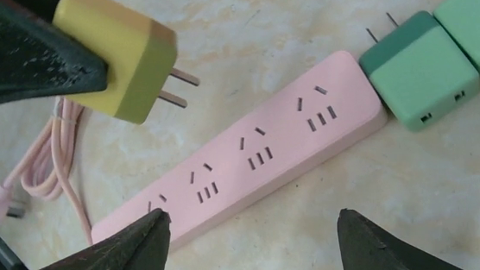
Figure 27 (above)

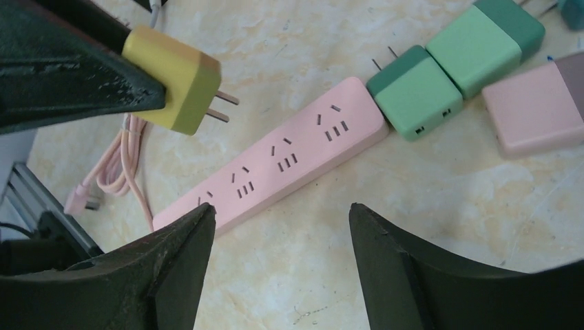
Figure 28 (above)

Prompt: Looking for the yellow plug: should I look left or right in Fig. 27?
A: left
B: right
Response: A

